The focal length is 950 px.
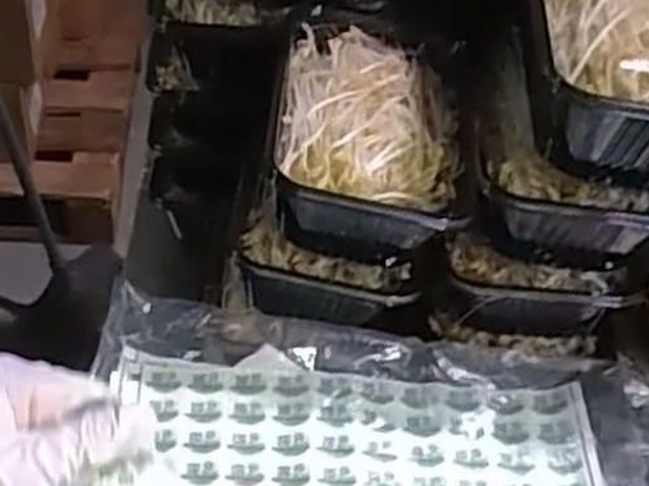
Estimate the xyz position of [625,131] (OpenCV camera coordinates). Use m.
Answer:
(0.147, -0.056, 0.509)

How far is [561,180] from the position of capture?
55.9 cm

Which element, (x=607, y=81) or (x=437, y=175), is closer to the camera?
(x=607, y=81)

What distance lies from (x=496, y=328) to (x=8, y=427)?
380mm

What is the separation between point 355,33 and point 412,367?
0.222 m

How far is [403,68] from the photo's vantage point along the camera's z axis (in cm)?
62.3

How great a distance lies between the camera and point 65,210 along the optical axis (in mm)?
1792

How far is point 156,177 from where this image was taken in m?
0.777

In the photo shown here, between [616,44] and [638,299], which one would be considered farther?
[638,299]

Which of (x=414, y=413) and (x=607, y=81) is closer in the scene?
(x=607, y=81)

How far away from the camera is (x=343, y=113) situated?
575 millimetres

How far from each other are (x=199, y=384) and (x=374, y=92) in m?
0.212

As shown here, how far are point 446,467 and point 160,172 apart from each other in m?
0.340

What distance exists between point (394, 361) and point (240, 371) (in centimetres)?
10.0

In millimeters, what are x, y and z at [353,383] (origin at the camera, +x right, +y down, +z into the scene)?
(17, 89, 609)

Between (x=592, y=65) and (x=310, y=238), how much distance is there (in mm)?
177

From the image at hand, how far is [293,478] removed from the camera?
562mm

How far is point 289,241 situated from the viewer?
1.913ft

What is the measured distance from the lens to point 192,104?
28.33 inches

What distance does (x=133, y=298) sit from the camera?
60.7 centimetres

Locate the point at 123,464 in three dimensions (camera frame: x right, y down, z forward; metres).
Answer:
(-0.075, 0.083, 0.347)
